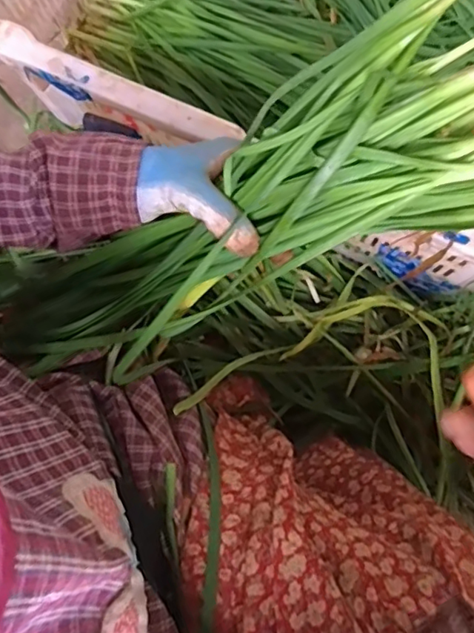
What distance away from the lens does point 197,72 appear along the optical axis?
573 millimetres

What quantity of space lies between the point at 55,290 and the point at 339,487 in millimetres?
290

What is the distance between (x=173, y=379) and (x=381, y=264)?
262mm

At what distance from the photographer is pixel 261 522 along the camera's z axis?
1.248 ft

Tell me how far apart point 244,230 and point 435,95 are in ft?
0.43

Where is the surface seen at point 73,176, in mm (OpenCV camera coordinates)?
(-104, -91, 346)

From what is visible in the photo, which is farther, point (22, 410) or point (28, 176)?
point (28, 176)

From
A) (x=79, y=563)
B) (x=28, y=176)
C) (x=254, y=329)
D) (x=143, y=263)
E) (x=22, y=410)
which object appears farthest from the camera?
(x=254, y=329)

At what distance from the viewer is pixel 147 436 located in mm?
395

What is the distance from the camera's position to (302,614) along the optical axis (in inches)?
13.65

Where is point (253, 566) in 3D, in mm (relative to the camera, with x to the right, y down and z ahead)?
(12, 155, 360)

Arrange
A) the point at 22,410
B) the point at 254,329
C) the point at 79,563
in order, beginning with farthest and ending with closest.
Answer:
the point at 254,329, the point at 22,410, the point at 79,563

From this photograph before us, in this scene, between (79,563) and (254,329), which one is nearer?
(79,563)

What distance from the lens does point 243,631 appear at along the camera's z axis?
0.35 m

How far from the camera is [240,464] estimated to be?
41.6cm

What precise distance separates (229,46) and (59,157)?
0.30 m

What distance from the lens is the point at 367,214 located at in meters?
0.31

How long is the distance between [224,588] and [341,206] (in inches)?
9.85

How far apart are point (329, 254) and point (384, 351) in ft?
0.43

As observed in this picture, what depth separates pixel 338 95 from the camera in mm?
281

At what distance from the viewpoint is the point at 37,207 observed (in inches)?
14.00

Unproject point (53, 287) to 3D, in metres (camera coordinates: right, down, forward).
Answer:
(-0.139, -0.024, 0.423)

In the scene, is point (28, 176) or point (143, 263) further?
point (143, 263)
